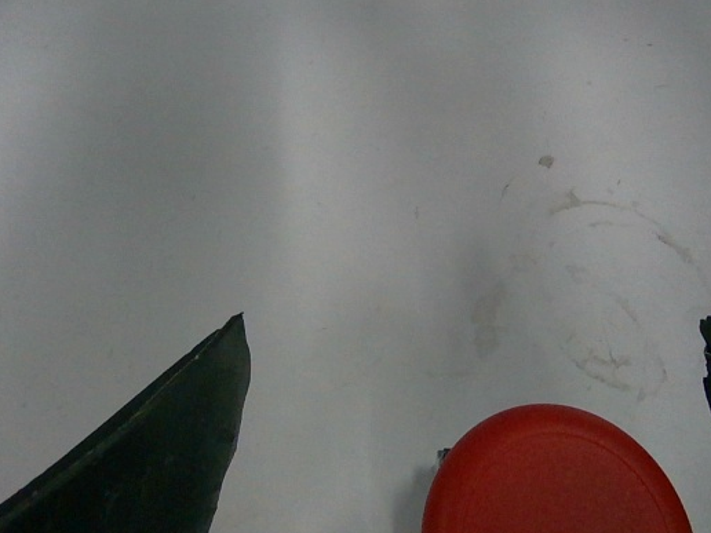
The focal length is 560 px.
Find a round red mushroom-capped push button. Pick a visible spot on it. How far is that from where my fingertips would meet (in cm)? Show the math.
Where the fingertips would meet: pixel (470, 352), depth ≈ 10.0 cm
Round red mushroom-capped push button: pixel (560, 482), depth ≈ 8.0 cm
Forward = object depth - fingertip depth = 8.0 - 10.0 = -2.0 cm
Right of the fingertips ≈ 1.1 cm
Down from the fingertips ≈ 1.5 cm
Straight-line distance = √(forward² + right² + down²) = √((-2.0)² + 1.1² + 1.5²) = 2.7 cm
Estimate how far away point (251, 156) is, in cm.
19.4
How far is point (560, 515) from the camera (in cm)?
7.8
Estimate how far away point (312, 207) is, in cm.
18.5
